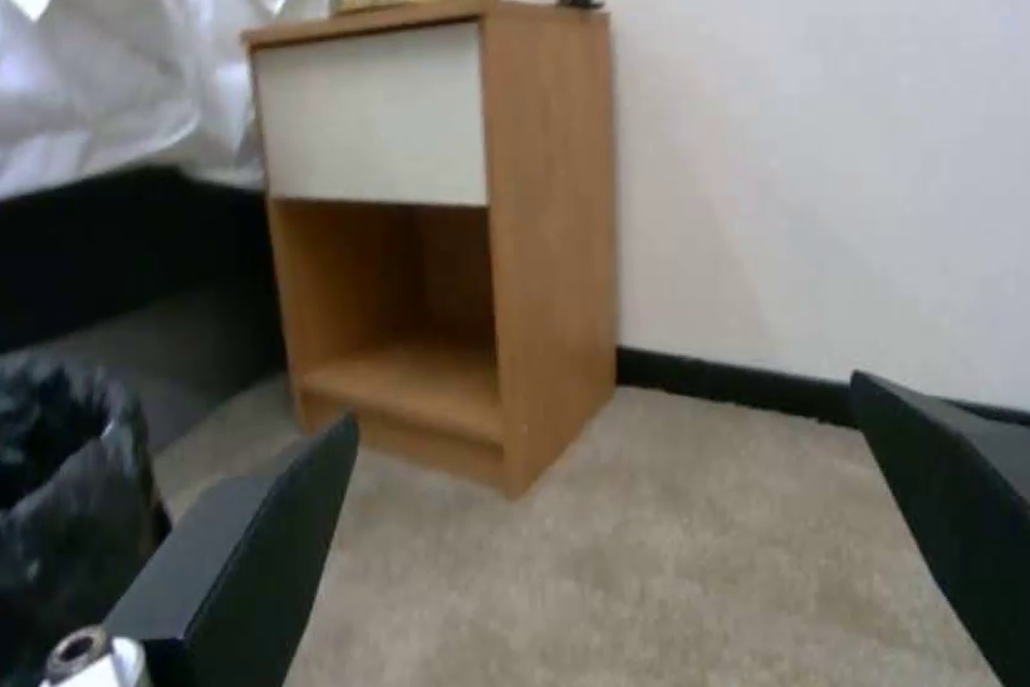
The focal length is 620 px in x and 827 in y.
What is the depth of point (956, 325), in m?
0.771
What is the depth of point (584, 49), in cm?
81.8
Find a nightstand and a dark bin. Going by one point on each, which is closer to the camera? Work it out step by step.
Nightstand: pixel (439, 136), depth ≈ 68.8 cm
Dark bin: pixel (62, 516), depth ≈ 27.7 cm
Depths: 27.7 < 68.8
Closer to the camera: dark bin
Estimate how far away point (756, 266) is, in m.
0.875
